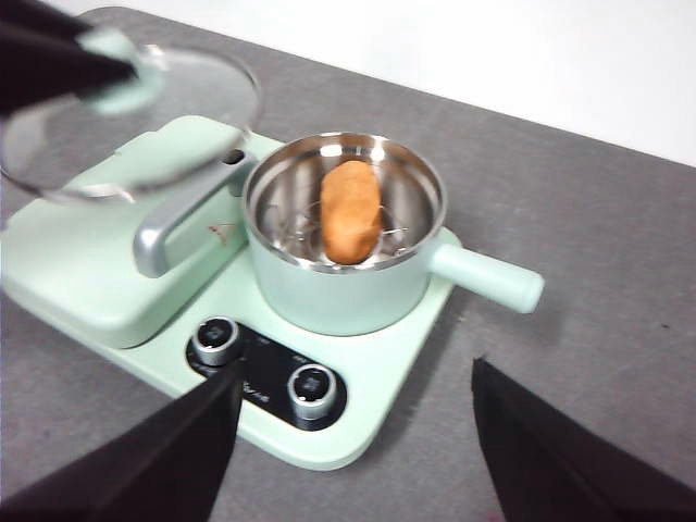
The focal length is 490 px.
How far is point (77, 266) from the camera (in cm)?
38.8
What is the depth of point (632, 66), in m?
0.610
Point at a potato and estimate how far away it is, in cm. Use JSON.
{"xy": [350, 210], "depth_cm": 37.0}
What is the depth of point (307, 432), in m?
0.339
